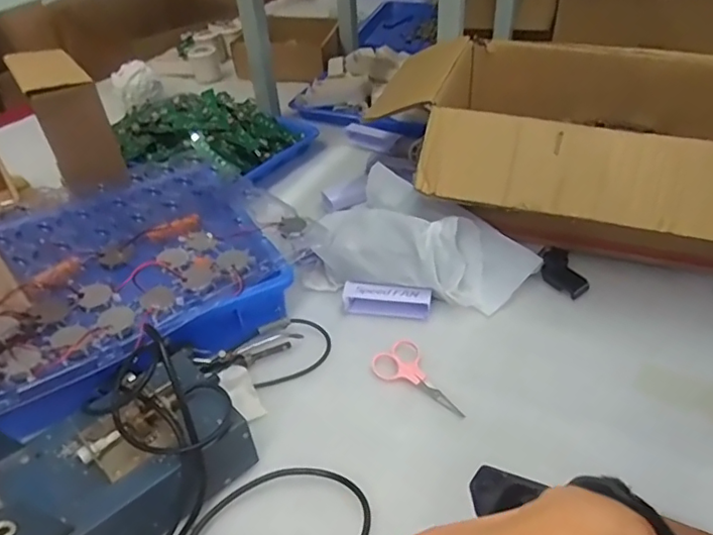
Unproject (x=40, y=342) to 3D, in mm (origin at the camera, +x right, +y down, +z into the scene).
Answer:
(-275, 66, 508)

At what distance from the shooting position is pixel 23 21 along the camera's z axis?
5.965 ft

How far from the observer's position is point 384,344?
61.8 centimetres

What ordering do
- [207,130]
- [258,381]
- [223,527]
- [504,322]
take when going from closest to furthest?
[223,527] → [258,381] → [504,322] → [207,130]

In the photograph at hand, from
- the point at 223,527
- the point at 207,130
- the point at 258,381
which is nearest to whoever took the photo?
the point at 223,527

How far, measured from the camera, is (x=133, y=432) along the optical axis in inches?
18.05

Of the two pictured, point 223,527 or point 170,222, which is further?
point 170,222

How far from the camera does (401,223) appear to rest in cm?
65.2

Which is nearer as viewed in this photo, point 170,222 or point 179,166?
point 170,222

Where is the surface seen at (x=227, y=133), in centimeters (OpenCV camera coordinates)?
(-20.0, -20.7, 91.0)

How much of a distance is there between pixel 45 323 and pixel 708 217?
642 millimetres

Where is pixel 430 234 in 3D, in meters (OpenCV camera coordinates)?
(0.083, -0.036, 0.636)

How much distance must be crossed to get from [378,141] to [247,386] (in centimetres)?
51.2

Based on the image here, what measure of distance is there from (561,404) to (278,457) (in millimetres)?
287

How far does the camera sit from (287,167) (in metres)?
0.92

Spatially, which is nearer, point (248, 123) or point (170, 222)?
point (170, 222)

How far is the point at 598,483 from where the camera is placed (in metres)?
0.29

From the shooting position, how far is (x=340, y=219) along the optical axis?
68.0cm

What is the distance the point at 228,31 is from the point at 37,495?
3.556 ft

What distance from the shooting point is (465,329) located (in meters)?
0.64

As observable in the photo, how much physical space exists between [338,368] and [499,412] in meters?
0.17

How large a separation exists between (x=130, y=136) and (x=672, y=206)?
30.84 inches

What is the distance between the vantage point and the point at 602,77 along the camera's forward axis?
0.80 meters
